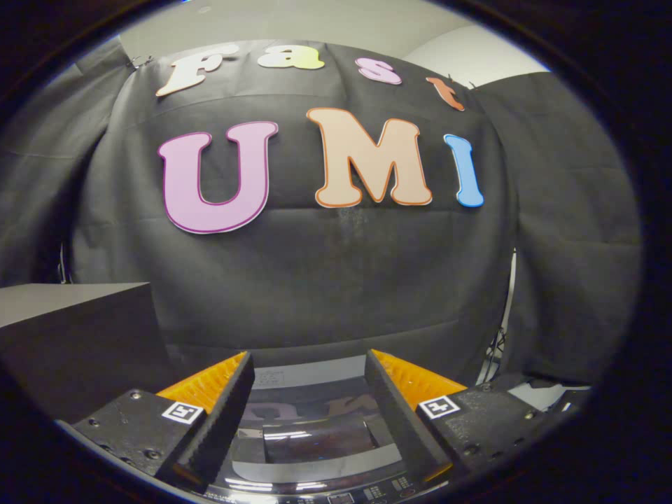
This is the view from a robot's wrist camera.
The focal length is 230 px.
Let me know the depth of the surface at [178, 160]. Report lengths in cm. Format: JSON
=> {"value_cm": 37}
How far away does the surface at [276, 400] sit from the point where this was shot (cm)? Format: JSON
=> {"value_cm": 27}
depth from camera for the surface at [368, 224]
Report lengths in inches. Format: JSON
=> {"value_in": 20}
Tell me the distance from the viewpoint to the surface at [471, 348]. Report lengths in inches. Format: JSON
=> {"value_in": 25}
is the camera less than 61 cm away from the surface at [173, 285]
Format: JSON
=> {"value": true}
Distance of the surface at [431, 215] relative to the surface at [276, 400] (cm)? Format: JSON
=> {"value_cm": 57}
